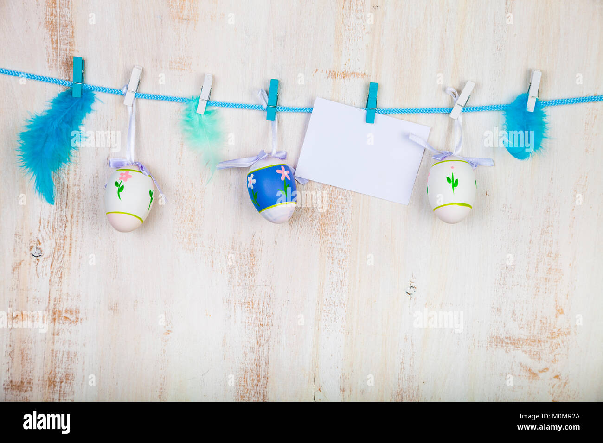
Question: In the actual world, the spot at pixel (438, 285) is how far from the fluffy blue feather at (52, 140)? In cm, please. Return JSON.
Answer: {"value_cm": 36.1}

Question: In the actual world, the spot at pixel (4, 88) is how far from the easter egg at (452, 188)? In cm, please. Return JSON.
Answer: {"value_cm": 39.3}

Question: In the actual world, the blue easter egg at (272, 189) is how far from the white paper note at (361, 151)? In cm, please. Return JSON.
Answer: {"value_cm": 9.1}

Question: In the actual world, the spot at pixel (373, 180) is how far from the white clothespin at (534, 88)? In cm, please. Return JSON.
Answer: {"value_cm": 15.8}

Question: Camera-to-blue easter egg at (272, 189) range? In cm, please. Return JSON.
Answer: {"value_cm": 44.8}

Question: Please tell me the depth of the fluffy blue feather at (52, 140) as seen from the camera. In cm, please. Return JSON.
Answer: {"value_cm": 47.1}

